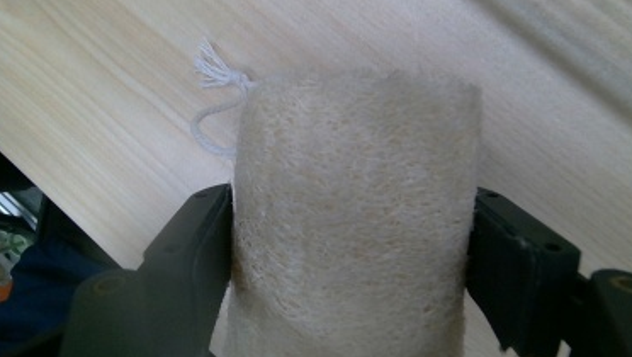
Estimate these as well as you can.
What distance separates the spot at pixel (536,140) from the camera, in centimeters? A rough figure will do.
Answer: 12
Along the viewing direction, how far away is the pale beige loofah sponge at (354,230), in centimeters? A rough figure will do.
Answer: 7
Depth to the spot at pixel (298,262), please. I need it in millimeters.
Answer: 76
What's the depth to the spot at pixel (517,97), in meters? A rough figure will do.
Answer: 0.12
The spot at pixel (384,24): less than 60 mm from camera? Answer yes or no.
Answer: no
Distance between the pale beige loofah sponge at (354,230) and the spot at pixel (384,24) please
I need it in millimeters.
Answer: 80
